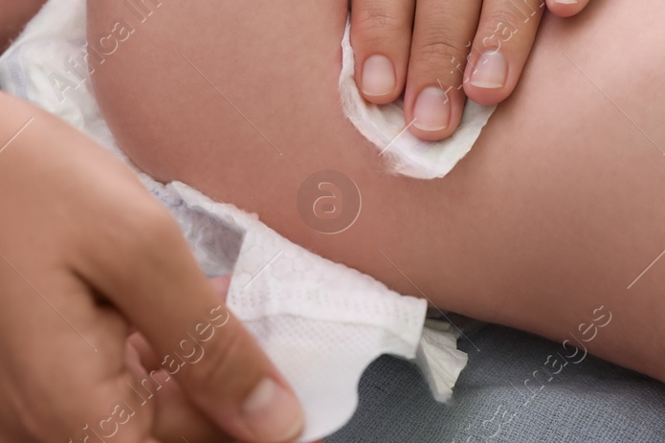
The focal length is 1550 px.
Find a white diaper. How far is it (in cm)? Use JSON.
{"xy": [252, 253], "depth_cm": 53.9}
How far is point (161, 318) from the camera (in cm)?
44.4
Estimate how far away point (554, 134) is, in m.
0.522
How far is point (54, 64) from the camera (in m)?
0.610
